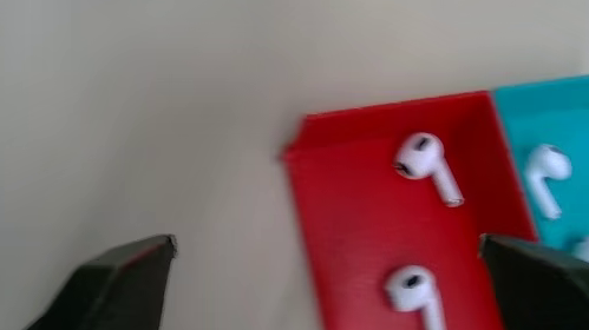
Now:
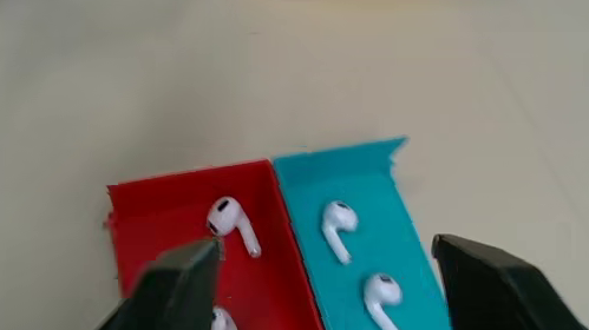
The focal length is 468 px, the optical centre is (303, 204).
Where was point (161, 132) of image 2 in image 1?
[335, 44]
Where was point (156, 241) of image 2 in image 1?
[339, 181]
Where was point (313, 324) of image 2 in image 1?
hidden
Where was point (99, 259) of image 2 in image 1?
[277, 200]
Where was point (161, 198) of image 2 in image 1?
[347, 131]
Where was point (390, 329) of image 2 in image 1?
out of view
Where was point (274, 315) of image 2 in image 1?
[473, 276]
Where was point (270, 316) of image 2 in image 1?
[470, 277]
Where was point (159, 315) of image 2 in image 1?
on the gripper
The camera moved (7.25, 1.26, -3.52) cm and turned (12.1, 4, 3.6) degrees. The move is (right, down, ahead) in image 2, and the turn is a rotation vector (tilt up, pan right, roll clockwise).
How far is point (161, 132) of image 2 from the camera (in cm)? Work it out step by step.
Match in image 1: (335, 44)
Lens distortion: small
Corrected for the turn = (335, 44) rotated by (-12.1, -4, -3.6) degrees = (295, 148)
Parallax in x = 295 − 161 = 134 px
Pixels from centre = 295 − 303 = -8 px
Depth = (focal length × move right − pixels from centre × move ahead) / parallax = (468 × 7.25 − (-8) × (-3.52)) / 134 = (3393 − 28.16) / 134 = 3364.84 / 134 = 25.1 cm
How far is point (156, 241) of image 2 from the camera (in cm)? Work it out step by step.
Match in image 1: (339, 181)
Lens distortion: small
Corrected for the turn = (339, 181) rotated by (-12.1, -4, -3.6) degrees = (308, 279)
Parallax in x = 308 − 156 = 152 px
Pixels from centre = 308 − 303 = 5 px
Depth = (focal length × move right − pixels from centre × move ahead) / parallax = (468 × 7.25 − 5 × (-3.52)) / 152 = (3393 − (-17.6)) / 152 = 3410.6 / 152 = 22.4 cm
